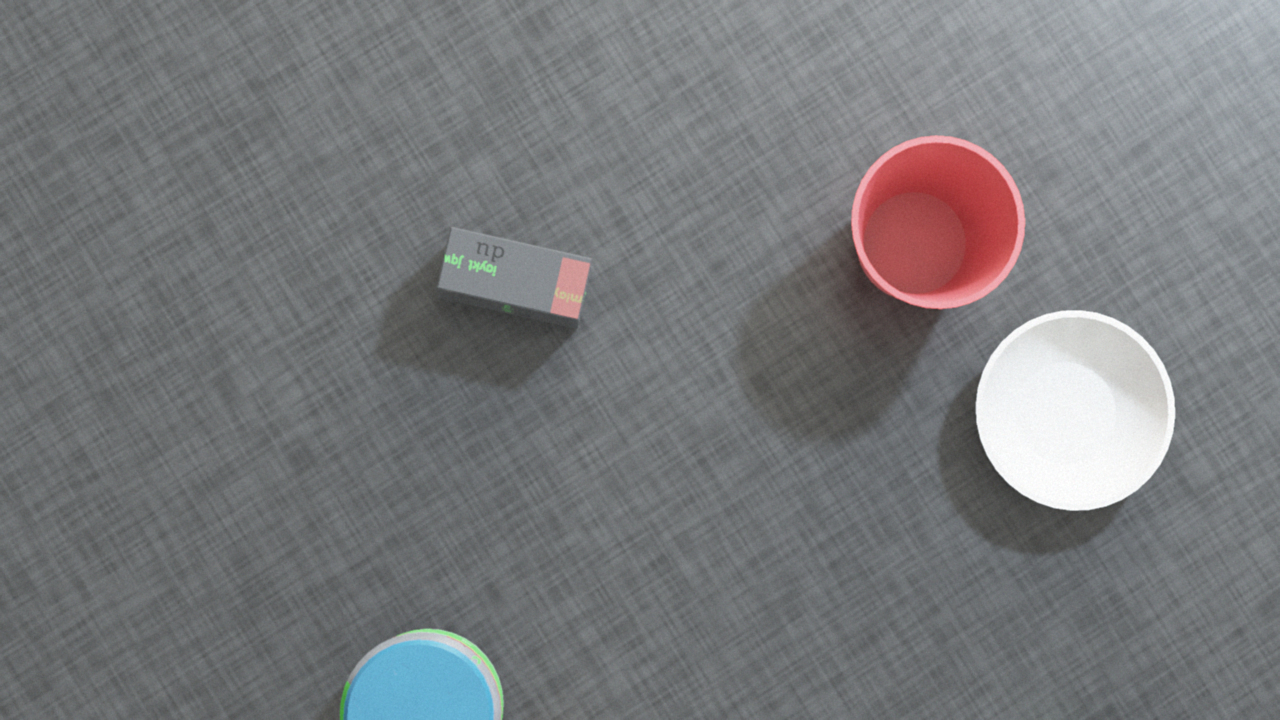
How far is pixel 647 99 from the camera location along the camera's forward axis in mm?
1404

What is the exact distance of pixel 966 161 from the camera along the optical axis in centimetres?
133.5

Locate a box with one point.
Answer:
(514, 277)

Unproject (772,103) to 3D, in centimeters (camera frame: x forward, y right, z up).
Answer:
(140.6, 6.9, 13.4)

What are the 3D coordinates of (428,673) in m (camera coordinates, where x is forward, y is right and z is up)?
(1.263, -0.099, -0.147)

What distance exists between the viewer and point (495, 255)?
1.345 meters

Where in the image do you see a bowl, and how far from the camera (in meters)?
[1075, 410], 1.395 meters

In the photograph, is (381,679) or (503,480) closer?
(381,679)

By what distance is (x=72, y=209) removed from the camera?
4.554ft

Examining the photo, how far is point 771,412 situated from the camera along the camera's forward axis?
4.570 feet

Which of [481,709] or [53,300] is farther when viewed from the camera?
[53,300]

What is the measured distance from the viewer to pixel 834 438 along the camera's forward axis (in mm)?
1393

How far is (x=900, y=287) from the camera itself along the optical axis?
1.396 m

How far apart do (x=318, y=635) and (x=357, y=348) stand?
0.149 metres

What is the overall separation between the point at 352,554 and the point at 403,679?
13.2 centimetres

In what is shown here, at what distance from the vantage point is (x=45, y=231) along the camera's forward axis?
54.60 inches

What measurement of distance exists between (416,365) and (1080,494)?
1.139ft

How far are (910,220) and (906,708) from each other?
25.2 centimetres
